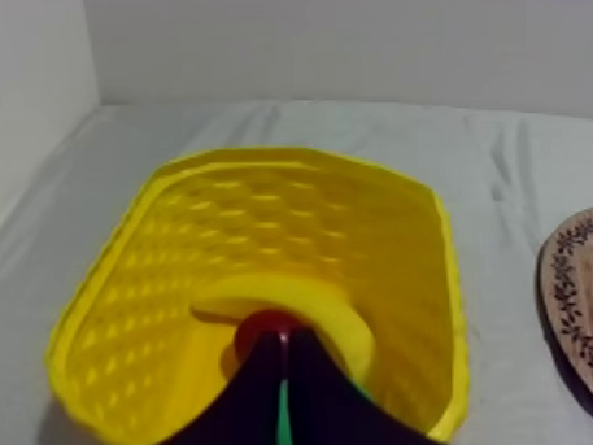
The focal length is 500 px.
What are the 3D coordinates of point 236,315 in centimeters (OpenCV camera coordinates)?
(-4.3, 6.7, 35.5)

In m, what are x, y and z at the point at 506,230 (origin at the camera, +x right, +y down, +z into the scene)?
(0.195, 0.007, 0.437)

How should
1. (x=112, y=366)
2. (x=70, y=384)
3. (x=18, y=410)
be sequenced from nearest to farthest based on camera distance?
(x=70, y=384) < (x=112, y=366) < (x=18, y=410)

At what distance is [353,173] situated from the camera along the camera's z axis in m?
0.345

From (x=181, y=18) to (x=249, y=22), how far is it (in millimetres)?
96

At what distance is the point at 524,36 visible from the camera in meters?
0.599

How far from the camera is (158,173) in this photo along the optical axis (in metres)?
0.340

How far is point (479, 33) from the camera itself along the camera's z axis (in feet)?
1.986

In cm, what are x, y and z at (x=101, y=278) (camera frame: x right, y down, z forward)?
(-10.9, 3.1, 26.6)

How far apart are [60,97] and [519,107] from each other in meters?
0.621

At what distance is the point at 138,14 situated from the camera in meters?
0.632

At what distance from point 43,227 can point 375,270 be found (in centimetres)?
34.6

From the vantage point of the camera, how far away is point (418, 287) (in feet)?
1.027

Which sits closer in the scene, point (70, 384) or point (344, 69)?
point (70, 384)

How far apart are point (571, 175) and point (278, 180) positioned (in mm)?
351

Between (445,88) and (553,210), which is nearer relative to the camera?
(553,210)

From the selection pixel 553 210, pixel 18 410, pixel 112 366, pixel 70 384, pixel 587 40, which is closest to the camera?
pixel 70 384

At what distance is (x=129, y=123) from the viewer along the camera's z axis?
659 mm

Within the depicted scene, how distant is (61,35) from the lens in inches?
22.46

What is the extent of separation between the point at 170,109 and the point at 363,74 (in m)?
0.275

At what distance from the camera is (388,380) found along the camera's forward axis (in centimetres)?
31.0

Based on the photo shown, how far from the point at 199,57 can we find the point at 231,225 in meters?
0.383
